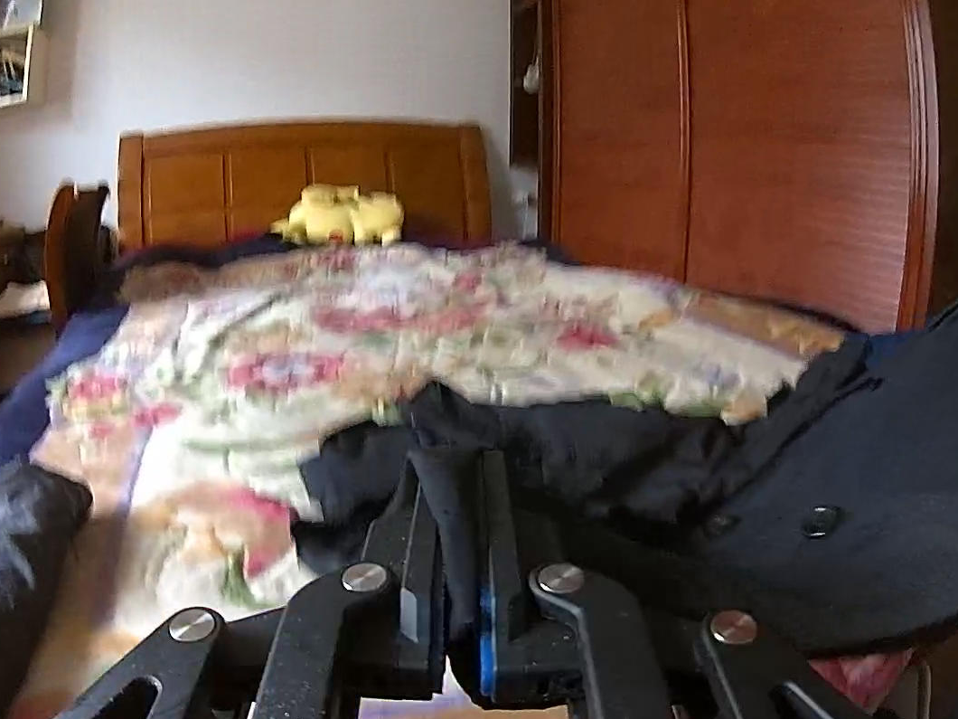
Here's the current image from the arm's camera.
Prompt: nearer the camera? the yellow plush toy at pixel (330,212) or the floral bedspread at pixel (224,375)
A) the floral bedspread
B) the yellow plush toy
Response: A)

